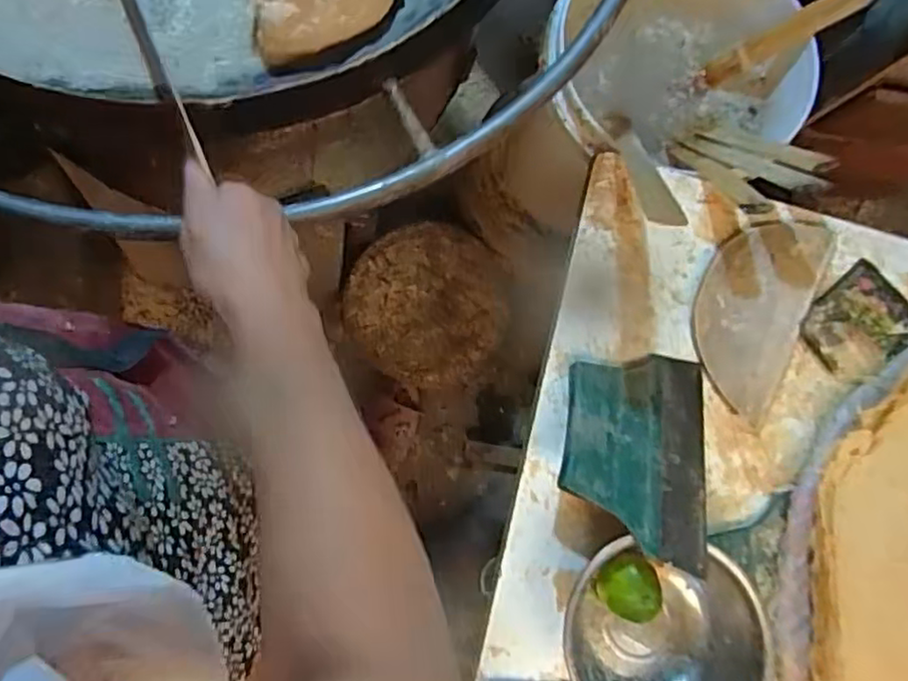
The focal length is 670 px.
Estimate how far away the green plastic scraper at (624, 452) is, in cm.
59.3
